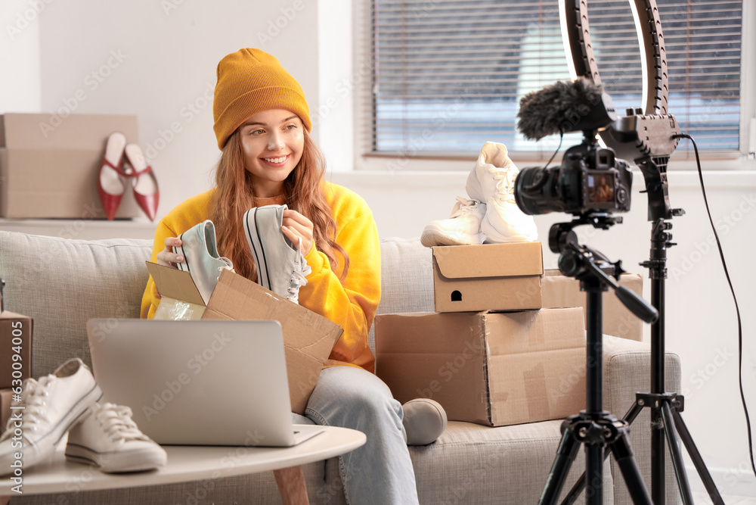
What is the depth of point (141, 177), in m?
5.823
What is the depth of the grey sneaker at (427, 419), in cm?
450.2
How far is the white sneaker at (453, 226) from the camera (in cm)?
470.0
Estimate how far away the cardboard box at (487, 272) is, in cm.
464.1
